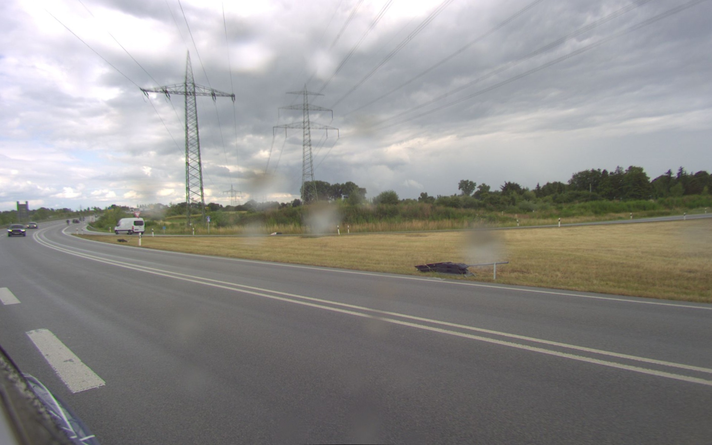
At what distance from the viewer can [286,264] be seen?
14796 mm

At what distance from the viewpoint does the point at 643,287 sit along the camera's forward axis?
8.66m

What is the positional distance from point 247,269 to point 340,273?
3.78 m

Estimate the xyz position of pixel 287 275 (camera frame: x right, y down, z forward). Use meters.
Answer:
(-1.92, 1.61, 11.20)

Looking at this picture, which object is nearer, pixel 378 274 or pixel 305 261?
pixel 378 274

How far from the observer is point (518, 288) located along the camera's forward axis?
8.25 metres

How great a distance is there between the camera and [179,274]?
1194 cm

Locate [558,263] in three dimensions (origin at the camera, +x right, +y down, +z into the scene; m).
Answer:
(7.08, 1.39, 12.58)

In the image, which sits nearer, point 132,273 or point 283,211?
point 132,273

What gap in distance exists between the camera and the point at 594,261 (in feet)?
41.8

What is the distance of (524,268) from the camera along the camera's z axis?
472 inches

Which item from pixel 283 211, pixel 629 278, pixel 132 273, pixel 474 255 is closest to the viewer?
pixel 629 278

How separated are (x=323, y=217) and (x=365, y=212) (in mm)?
6960

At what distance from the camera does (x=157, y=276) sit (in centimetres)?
1167

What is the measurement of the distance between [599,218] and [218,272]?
69.4 m

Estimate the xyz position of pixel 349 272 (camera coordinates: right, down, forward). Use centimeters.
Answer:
(-4, 160, 1189)

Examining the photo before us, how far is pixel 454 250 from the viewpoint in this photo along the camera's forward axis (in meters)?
19.2

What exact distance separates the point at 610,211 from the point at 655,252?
220 ft

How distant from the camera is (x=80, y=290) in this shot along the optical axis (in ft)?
29.6

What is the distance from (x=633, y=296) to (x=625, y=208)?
81219mm

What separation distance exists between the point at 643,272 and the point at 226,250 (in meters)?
21.7

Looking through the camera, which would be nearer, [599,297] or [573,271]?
[599,297]

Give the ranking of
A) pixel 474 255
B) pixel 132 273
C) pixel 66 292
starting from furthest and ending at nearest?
1. pixel 474 255
2. pixel 132 273
3. pixel 66 292
